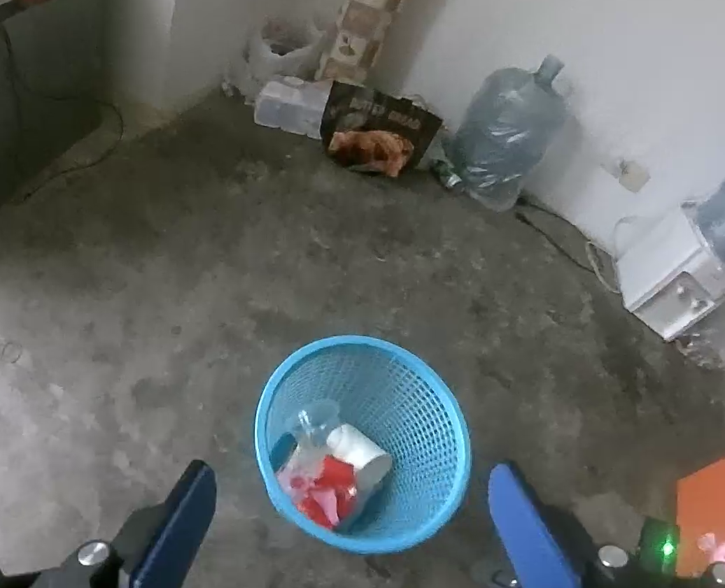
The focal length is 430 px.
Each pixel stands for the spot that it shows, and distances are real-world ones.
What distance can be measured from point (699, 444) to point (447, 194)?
1132mm

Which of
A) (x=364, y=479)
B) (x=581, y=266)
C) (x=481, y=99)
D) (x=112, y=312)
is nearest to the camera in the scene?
(x=364, y=479)

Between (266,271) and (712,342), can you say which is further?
(712,342)

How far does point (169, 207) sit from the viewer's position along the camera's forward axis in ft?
2.631

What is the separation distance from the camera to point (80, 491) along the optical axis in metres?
0.444

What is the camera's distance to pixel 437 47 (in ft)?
3.757

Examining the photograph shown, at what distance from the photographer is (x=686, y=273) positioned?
3.542 ft

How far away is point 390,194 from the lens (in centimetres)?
107.5

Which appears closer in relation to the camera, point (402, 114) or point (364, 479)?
point (364, 479)

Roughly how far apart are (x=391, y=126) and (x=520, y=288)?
0.508 metres

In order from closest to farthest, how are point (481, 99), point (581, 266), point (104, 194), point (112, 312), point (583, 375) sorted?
point (112, 312)
point (104, 194)
point (583, 375)
point (481, 99)
point (581, 266)

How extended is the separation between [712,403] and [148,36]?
2.101 m

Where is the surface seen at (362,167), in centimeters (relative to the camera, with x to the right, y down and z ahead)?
(0.1, -32.1, 105.7)

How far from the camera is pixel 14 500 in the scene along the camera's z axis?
39.2 centimetres

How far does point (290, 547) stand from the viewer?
509 millimetres

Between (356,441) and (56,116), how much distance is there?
2.976 feet

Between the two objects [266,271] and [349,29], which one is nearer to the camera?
[266,271]

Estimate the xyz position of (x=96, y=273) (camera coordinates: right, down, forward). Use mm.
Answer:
(-462, -52, 654)

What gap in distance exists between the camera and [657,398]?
1032mm

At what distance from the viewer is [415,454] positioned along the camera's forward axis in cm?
52.9

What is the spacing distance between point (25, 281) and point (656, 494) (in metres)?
1.460

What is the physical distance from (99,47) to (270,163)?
52.2 cm

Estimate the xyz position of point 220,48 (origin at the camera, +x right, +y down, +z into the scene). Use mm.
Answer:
(-377, -697, 1010)
